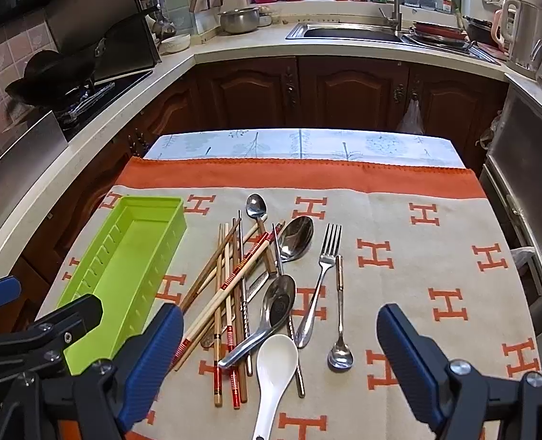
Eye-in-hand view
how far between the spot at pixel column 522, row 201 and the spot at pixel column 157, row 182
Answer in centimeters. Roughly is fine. It's about 98 centimeters.
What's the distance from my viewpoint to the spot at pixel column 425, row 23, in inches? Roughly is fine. Maybe 32 inches.
